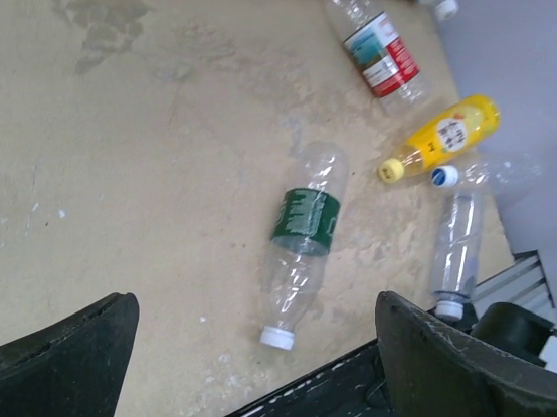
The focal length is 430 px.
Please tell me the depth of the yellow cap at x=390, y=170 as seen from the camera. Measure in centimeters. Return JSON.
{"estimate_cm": 55.9}
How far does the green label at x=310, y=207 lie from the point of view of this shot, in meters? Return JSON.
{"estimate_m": 0.449}
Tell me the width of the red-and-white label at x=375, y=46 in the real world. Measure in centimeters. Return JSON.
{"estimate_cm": 6.2}
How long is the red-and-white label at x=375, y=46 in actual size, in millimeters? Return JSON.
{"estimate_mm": 88}
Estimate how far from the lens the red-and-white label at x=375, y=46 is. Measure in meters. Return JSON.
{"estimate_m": 0.551}
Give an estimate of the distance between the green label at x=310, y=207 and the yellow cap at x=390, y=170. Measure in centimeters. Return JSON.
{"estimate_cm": 16.6}
